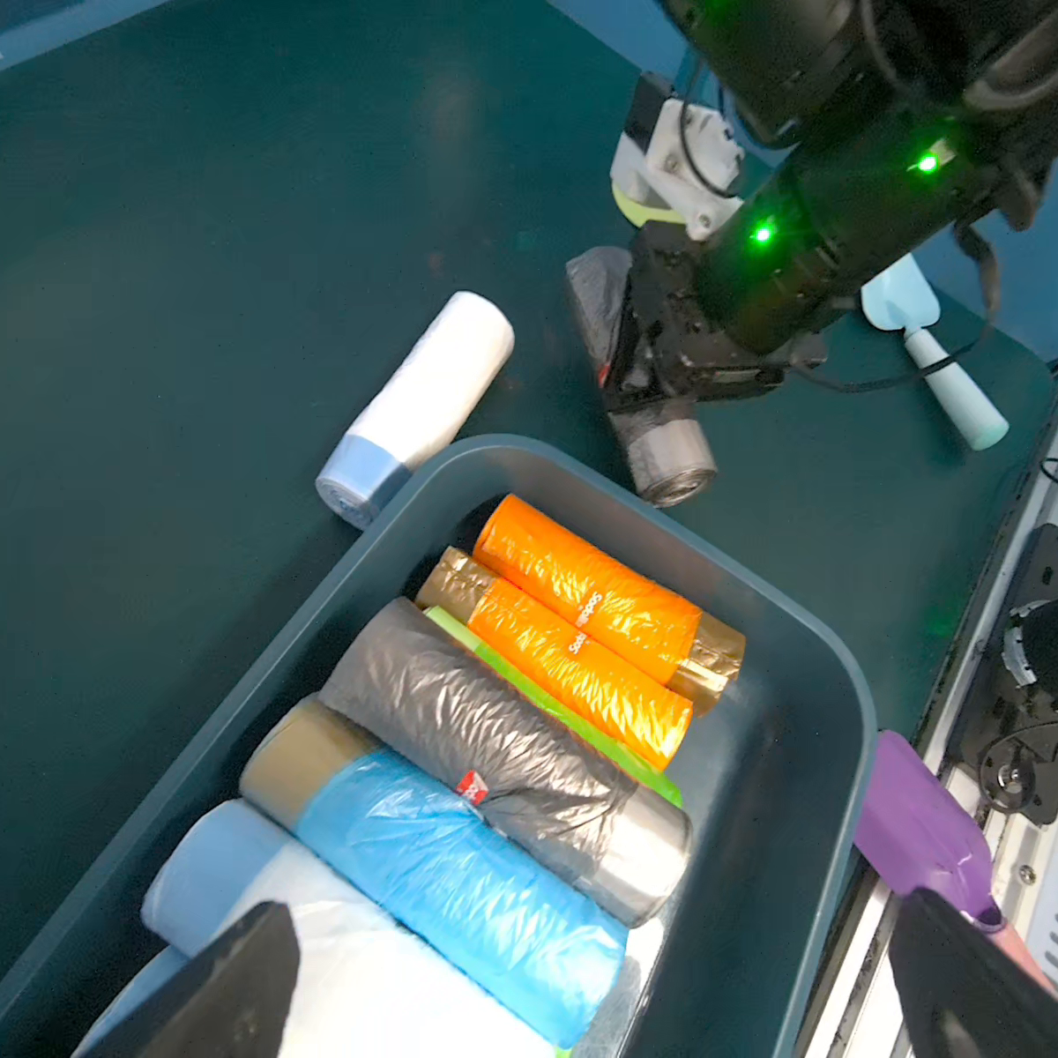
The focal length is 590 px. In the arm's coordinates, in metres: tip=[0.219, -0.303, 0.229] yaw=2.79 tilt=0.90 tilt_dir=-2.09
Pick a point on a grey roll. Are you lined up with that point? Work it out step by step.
Grey roll: at (673, 459)
Where the gripper would land, going straight down: (515, 875)
Gap right in the image ≈ 0.081 m
Gap up in the image ≈ 0.193 m
Image right, in the arm's axes = (cos(yaw), sin(yaw)) = (cos(2.79), sin(2.79)) = (-0.939, 0.344)
Image up, in the arm's axes = (-sin(yaw), cos(yaw)) = (-0.344, -0.939)
Move = gap right × image right + gap up × image up = 0.081 × (-0.939, 0.344) + 0.193 × (-0.344, -0.939) = (-0.142, -0.153) m
New position = tip + move = (0.219, -0.303) + (-0.142, -0.153) = (0.077, -0.456) m
Distance to move = √((-0.142)² + (-0.153)²) = 0.209 m
Lined up (within 0.02 m)? 0.209 ≥ 0.02, so no
